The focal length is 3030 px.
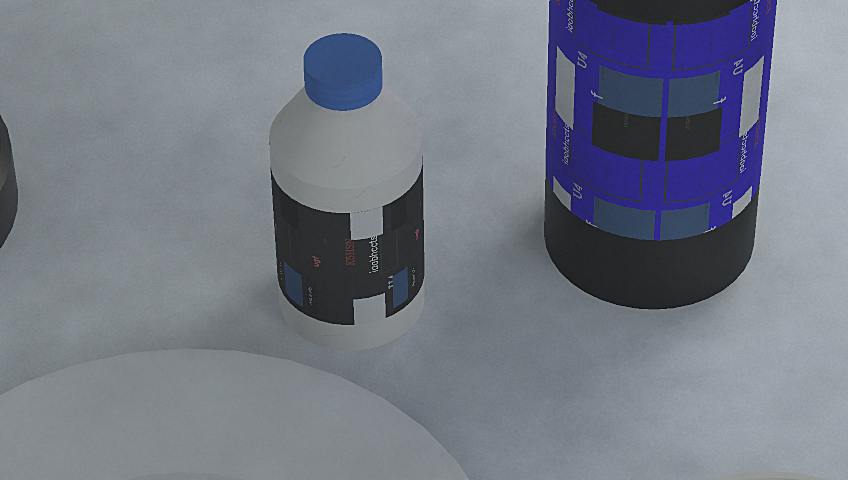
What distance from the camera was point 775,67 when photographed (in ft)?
4.401

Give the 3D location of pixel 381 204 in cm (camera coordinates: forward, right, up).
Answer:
(117.0, -1.6, 1.4)

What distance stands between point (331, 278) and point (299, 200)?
40mm

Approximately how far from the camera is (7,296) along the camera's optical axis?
124.6 centimetres

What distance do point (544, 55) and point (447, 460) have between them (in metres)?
0.258

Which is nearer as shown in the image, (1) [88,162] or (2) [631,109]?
(2) [631,109]

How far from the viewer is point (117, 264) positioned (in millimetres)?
1259

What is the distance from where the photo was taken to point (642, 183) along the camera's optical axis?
3.896 feet

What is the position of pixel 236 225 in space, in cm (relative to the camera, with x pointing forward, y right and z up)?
(127.4, -7.9, 0.6)

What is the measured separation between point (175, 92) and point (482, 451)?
0.249m

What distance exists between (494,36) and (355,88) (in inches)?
8.85

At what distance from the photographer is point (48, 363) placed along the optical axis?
1220mm

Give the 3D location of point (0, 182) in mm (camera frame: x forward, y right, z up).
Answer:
(1248, -174, 24)

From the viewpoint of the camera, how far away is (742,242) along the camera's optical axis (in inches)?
48.69

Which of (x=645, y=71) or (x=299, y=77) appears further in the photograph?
(x=299, y=77)

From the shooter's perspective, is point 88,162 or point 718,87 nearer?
point 718,87

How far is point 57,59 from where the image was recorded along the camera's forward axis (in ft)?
4.431

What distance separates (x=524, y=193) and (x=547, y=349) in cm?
9.1

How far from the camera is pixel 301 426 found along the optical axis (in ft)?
3.864

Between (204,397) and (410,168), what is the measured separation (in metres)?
0.122

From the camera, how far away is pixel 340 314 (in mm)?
1208
